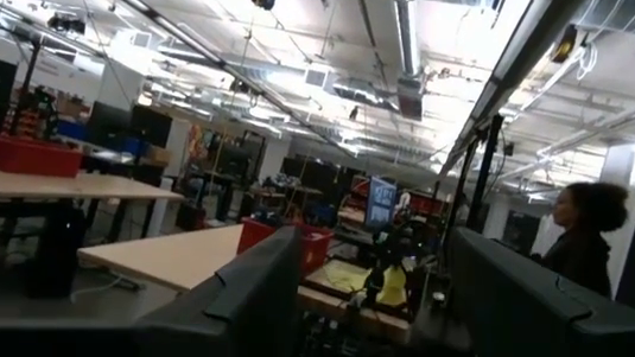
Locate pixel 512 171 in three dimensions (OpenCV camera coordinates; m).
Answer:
(2.601, -0.095, 4.948)

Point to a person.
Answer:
(584,242)

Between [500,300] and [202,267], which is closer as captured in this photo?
[500,300]

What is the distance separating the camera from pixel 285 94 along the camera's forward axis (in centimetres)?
584.4

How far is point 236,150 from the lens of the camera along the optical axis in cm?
567.2

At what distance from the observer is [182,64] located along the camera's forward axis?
5741 mm

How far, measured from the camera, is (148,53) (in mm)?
5564

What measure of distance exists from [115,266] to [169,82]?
4.66m

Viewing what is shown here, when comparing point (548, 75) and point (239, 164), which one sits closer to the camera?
point (548, 75)

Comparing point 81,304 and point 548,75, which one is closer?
point 81,304

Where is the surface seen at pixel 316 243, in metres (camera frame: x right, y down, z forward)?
(-0.004, 0.381, 2.253)

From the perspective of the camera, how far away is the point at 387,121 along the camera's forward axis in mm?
5561

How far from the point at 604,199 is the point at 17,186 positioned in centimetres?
334.6

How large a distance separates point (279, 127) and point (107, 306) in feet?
11.54

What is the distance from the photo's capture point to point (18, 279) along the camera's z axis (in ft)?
10.34

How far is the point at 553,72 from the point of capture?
3.61 m

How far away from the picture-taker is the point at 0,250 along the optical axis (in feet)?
11.17

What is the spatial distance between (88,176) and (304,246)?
232.6cm
